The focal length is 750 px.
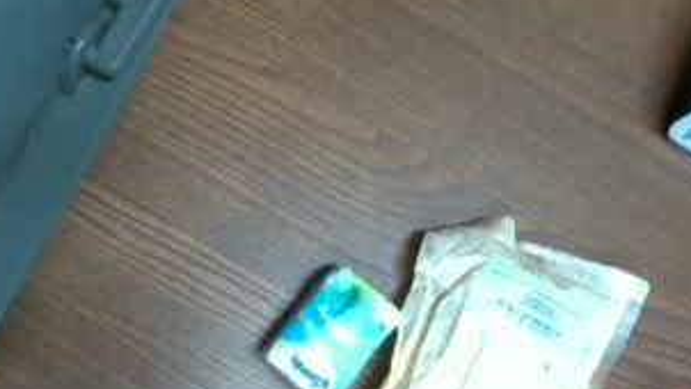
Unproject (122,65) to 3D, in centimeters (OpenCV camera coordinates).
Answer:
(-5.6, -3.2, 18.2)

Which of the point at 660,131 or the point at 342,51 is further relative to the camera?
the point at 660,131

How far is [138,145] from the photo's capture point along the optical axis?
1.496ft

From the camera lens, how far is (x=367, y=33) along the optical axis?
1.661 feet

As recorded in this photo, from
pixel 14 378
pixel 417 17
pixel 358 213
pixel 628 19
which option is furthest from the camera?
pixel 628 19

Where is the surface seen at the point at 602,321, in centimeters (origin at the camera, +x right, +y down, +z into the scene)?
(16.0, 8.0, 48.5)

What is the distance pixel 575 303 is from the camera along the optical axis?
1.564 ft

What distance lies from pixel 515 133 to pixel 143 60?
1.223 feet

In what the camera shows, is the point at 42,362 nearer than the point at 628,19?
Yes

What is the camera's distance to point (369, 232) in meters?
0.48

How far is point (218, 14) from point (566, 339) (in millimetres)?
300

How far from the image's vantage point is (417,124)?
505 mm

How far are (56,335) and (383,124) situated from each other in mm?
247

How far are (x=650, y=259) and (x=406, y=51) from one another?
22.0cm

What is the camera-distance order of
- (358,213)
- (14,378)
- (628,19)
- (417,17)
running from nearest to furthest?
(14,378)
(358,213)
(417,17)
(628,19)

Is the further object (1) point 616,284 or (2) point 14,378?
(1) point 616,284

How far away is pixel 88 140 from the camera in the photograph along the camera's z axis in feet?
0.61

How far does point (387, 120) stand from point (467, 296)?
12.7 cm

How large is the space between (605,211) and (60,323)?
36.7cm

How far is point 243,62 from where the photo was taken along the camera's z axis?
0.48 meters

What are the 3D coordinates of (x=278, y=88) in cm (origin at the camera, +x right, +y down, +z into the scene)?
(-4.5, -6.9, 48.5)

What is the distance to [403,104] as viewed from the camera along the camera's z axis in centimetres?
50.4

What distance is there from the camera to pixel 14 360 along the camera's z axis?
419 mm
